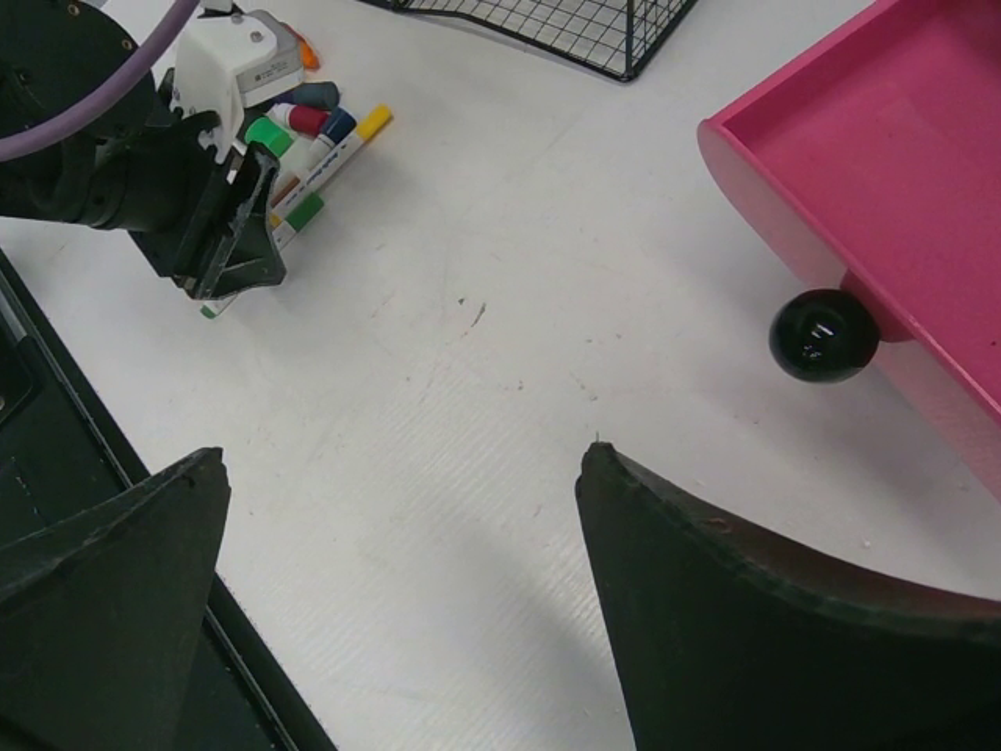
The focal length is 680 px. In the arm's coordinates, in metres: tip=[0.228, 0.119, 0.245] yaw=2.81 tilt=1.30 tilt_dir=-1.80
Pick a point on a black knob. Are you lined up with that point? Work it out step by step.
Black knob: pixel (823, 329)
Where the gripper would land, going straight down: (569, 576)
Offset right in the image ~ 0.106 m
Offset up in the image ~ 0.052 m
Image right, in the arm's axes = (cos(yaw), sin(yaw)) = (cos(2.81), sin(2.81)) = (-0.946, 0.326)
Image up, in the arm's axes = (-sin(yaw), cos(yaw)) = (-0.326, -0.946)
Move = offset right * image right + offset up * image up = 0.106 * (-0.946, 0.326) + 0.052 * (-0.326, -0.946) = (-0.117, -0.015) m
New position = tip + move = (0.228, 0.119) + (-0.117, -0.015) = (0.111, 0.104) m
Length of the move = sqrt((-0.117)**2 + (-0.015)**2) = 0.118 m
Lined up (within 0.02 m)? 0.118 >= 0.02, so no
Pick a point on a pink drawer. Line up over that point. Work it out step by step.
Pink drawer: pixel (887, 157)
Where the gripper would land, going straight down: (569, 576)
Offset right in the image ~ 0.145 m
Offset up in the image ~ 0.124 m
Image right, in the arm's axes = (cos(yaw), sin(yaw)) = (cos(2.81), sin(2.81)) = (-0.946, 0.326)
Image up, in the arm's axes = (-sin(yaw), cos(yaw)) = (-0.326, -0.946)
Move = offset right * image right + offset up * image up = 0.145 * (-0.946, 0.326) + 0.124 * (-0.326, -0.946) = (-0.178, -0.070) m
New position = tip + move = (0.228, 0.119) + (-0.178, -0.070) = (0.050, 0.049) m
Length of the move = sqrt((-0.178)**2 + (-0.070)**2) = 0.191 m
Lined up before moving (within 0.02 m)? 0.191 >= 0.02, so no
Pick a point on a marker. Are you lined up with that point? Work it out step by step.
Marker: pixel (380, 116)
Where the gripper would land, going straight down: (569, 576)
Offset right in the image ~ -0.104 m
Offset up in the image ~ 0.332 m
Image right, in the arm's axes = (cos(yaw), sin(yaw)) = (cos(2.81), sin(2.81)) = (-0.946, 0.326)
Image up, in the arm's axes = (-sin(yaw), cos(yaw)) = (-0.326, -0.946)
Move = offset right * image right + offset up * image up = -0.104 * (-0.946, 0.326) + 0.332 * (-0.326, -0.946) = (-0.010, -0.348) m
New position = tip + move = (0.228, 0.119) + (-0.010, -0.348) = (0.218, -0.229) m
Length of the move = sqrt((-0.010)**2 + (-0.348)**2) = 0.348 m
Lined up (within 0.02 m)? 0.348 >= 0.02, so no
